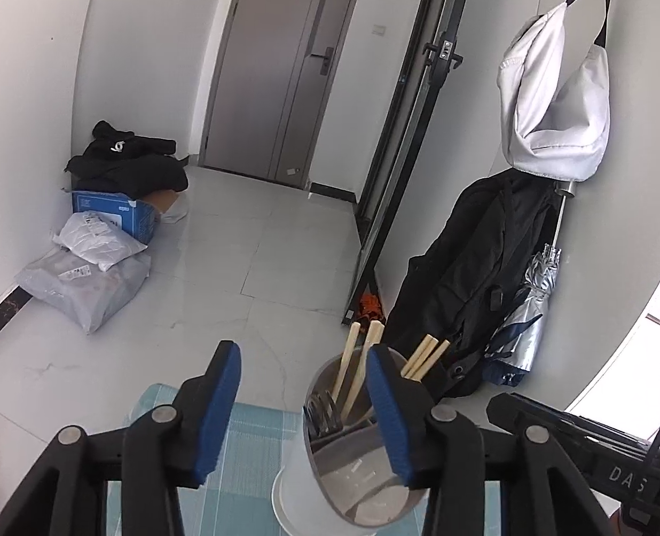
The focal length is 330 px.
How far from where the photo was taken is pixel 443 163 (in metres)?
0.96

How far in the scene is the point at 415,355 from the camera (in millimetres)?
234

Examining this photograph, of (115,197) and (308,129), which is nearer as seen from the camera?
(115,197)

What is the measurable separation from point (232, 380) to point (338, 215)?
6.928 ft

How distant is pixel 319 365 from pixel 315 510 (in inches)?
32.53

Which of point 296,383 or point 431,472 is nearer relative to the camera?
point 431,472

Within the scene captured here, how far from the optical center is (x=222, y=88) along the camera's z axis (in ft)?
6.68

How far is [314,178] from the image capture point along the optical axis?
2.42 m

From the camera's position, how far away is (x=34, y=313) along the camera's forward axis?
2.391 feet

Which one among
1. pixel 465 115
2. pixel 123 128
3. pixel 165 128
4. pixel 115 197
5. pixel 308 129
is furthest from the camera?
pixel 308 129

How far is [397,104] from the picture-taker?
1871mm

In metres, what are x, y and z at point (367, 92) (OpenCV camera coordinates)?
(0.281, -1.228, 2.070)

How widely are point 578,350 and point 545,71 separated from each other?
0.40m

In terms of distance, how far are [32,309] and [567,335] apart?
1.35m

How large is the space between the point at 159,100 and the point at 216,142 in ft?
2.51

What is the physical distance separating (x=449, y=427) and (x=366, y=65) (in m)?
2.39

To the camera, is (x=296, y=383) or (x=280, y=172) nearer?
(x=296, y=383)

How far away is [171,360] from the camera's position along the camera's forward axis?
32.62 inches

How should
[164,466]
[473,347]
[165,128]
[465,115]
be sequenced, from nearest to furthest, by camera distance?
1. [164,466]
2. [473,347]
3. [465,115]
4. [165,128]

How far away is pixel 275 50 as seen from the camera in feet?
6.27

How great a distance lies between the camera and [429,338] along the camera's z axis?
9.13 inches

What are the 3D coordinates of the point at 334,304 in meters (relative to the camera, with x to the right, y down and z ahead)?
(0.016, 0.142, 1.302)

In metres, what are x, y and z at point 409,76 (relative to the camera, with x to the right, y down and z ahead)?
(0.516, -1.178, 1.748)
